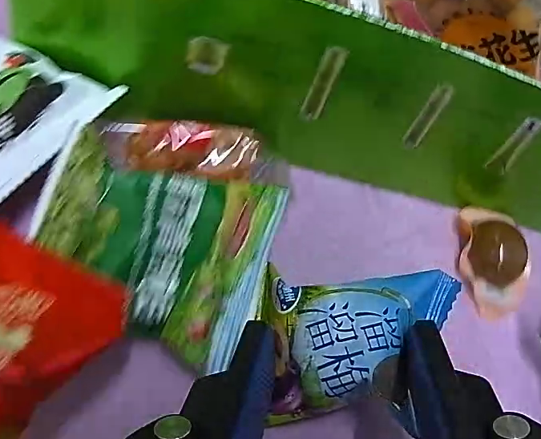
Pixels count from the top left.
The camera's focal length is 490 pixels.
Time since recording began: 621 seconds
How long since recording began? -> It has been 621 seconds since recording began.
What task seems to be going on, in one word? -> Grasping
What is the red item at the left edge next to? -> The red item is next to a green packet.
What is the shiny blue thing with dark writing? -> It is a small wrapped packet.
whether the glossy green cardboard box at x=340, y=94 is farther from the viewer than the green packet at x=171, y=247
Answer yes or no. -> Yes.
